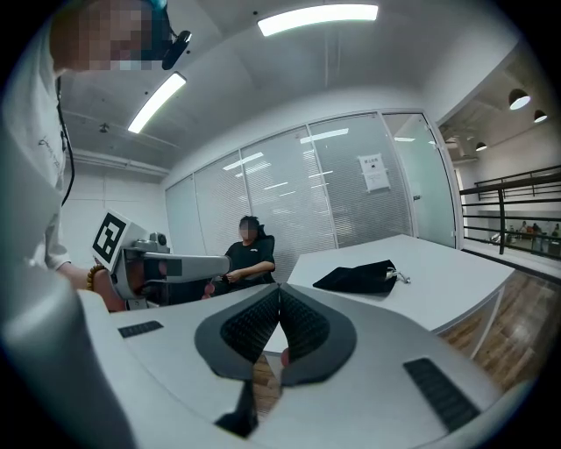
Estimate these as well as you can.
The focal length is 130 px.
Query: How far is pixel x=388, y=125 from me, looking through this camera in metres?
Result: 1.32 m
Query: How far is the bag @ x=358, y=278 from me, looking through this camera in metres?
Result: 0.46 m
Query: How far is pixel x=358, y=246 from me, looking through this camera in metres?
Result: 1.03 m
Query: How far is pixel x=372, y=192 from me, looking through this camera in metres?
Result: 1.45 m
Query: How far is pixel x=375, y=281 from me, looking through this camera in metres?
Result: 0.41 m
